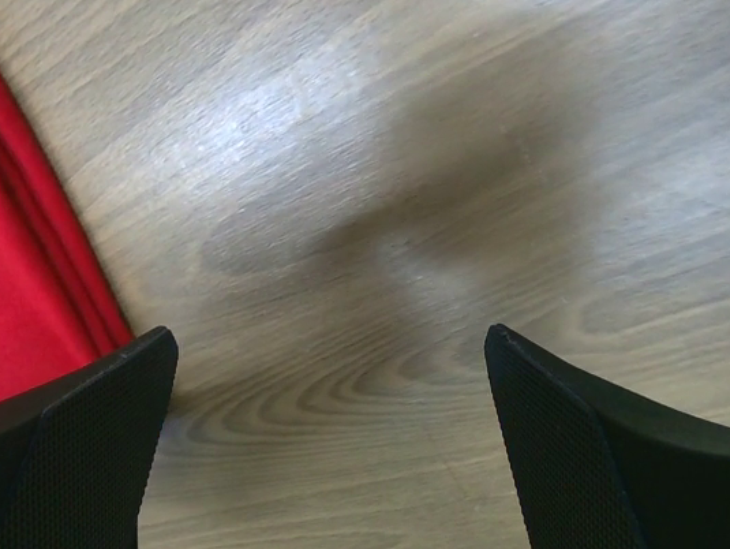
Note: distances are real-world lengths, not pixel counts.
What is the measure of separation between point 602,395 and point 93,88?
187mm

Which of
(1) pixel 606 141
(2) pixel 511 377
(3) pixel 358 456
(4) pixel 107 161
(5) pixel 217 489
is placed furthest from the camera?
(5) pixel 217 489

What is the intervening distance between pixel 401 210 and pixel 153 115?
0.09 m

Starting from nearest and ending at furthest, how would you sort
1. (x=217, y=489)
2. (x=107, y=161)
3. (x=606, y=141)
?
1. (x=606, y=141)
2. (x=107, y=161)
3. (x=217, y=489)

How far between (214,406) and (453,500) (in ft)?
0.35

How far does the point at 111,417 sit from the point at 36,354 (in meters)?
0.14

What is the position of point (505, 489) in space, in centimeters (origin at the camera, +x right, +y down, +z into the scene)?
(5.5, 8.4, 21.0)

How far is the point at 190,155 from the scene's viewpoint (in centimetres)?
18.6

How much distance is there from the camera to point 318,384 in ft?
0.69

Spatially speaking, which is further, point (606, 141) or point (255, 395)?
point (255, 395)

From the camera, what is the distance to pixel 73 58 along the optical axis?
182 millimetres

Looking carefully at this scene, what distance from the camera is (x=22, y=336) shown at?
0.718 ft

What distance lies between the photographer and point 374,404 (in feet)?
0.69

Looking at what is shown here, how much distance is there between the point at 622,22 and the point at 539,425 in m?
0.11

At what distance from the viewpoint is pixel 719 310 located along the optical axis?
0.16 meters

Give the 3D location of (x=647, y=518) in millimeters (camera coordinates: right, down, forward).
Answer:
(37, 32, 70)

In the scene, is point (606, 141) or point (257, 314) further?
point (257, 314)

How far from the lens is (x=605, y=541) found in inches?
3.24

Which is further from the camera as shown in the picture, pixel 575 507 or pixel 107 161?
pixel 107 161

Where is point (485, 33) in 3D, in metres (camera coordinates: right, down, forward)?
(0.034, -0.068, 0.150)

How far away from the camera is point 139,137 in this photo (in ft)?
0.62

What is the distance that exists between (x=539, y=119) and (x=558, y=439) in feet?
0.31

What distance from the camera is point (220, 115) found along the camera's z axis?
7.01 inches
